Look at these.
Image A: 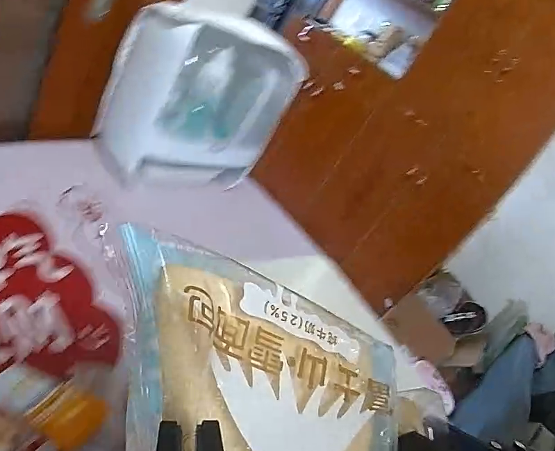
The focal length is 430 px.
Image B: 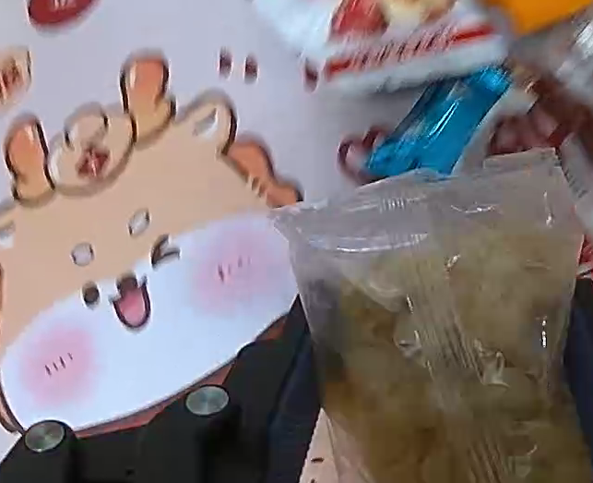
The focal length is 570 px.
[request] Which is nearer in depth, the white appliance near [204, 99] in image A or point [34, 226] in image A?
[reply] point [34, 226] in image A
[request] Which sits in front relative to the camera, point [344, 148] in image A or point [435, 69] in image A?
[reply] point [435, 69] in image A
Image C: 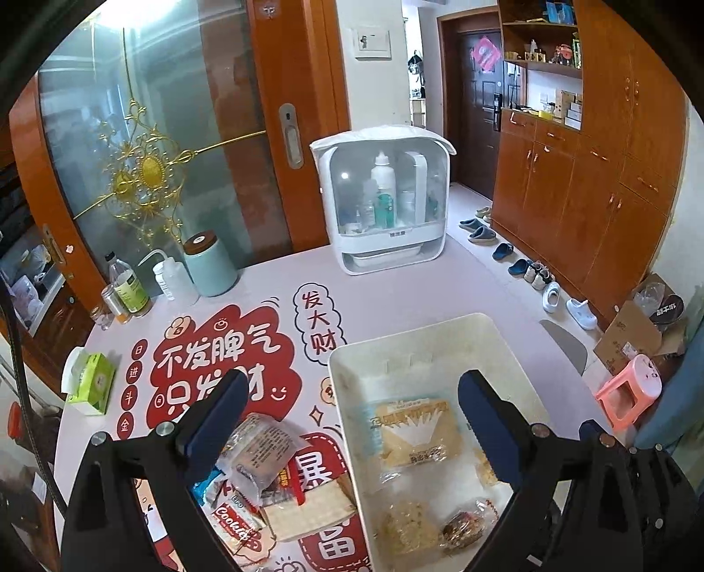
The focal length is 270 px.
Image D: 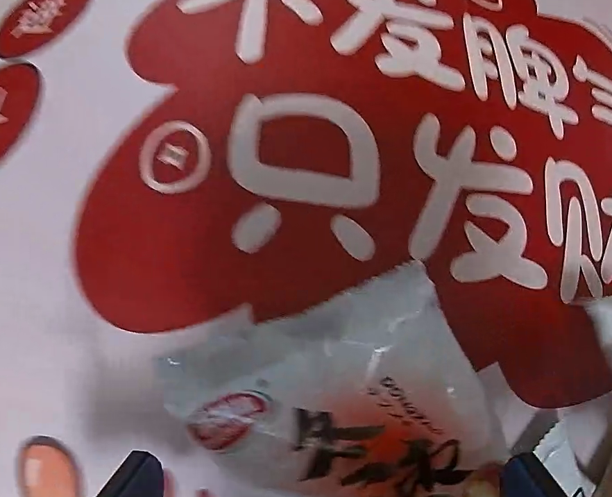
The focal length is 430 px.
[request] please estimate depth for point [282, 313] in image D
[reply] 0.14 meters
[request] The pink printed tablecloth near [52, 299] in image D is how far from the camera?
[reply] 0.13 meters
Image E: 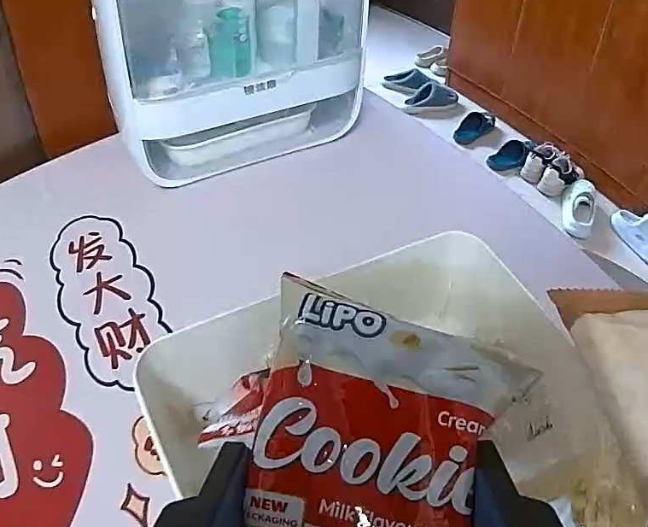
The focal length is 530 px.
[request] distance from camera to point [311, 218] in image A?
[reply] 2.30 meters
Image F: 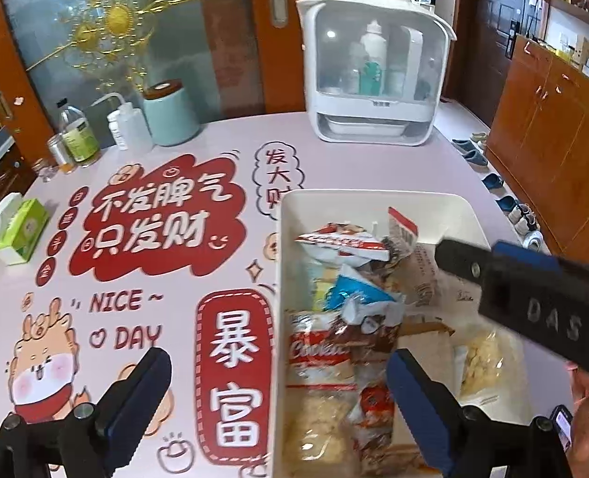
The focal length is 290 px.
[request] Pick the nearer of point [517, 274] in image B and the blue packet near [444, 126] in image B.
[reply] point [517, 274] in image B
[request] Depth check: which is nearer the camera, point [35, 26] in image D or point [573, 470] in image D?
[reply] point [573, 470] in image D
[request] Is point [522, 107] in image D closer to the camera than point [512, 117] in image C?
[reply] yes
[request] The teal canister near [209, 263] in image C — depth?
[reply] 0.55 meters
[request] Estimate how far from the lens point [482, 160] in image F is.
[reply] 1.76 meters
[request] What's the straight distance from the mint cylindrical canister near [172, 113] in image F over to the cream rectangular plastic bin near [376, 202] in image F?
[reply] 0.46 meters
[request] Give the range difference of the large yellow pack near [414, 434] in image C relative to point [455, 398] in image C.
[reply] -0.06 meters
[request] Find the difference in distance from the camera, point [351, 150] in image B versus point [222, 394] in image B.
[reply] 0.17 meters
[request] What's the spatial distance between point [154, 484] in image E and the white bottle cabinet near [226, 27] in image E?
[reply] 0.40 meters
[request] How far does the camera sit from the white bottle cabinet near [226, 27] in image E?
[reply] 0.46 meters
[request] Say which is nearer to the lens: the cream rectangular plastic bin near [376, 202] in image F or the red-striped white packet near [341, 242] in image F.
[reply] the red-striped white packet
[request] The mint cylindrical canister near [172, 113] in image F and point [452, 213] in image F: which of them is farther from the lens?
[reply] the mint cylindrical canister near [172, 113] in image F
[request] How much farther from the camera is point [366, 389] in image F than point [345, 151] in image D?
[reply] 0.08 meters
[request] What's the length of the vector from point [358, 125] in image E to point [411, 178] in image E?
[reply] 0.12 meters
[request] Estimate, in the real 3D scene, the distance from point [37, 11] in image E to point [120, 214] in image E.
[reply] 0.26 meters
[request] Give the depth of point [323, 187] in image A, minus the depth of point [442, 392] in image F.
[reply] 2.16 meters
